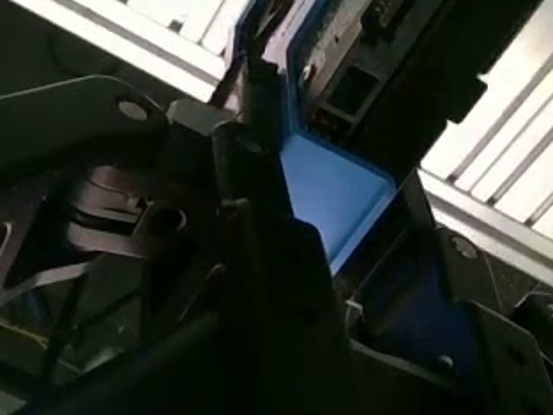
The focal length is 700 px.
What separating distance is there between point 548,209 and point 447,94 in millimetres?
488

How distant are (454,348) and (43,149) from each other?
63 mm

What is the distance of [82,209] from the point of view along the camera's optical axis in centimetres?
10.5

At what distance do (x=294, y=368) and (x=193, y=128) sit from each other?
0.051 metres

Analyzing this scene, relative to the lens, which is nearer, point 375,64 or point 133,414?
point 133,414

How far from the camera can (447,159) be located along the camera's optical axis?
537mm

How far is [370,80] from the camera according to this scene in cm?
11.3

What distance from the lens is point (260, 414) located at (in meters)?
0.068

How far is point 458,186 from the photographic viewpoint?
55.0cm

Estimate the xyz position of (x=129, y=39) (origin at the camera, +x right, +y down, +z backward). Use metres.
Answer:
(-0.102, -0.117, -0.484)

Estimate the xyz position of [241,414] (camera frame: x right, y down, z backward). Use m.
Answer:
(-0.004, 0.022, -0.075)

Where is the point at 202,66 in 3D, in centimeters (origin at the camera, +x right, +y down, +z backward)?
(-5.3, -10.0, -49.4)

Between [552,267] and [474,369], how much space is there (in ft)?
1.779

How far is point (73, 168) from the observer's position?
0.315ft

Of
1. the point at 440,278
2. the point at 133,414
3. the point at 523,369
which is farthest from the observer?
the point at 440,278

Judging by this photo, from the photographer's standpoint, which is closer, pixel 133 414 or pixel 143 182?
pixel 133 414

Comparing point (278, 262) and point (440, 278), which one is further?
point (440, 278)

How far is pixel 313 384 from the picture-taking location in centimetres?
7.3

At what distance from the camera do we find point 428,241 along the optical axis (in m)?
0.125

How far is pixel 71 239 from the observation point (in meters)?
0.105

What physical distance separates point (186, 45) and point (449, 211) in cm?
24.4

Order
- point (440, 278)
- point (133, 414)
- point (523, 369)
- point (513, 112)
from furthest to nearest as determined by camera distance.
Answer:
point (513, 112), point (440, 278), point (523, 369), point (133, 414)
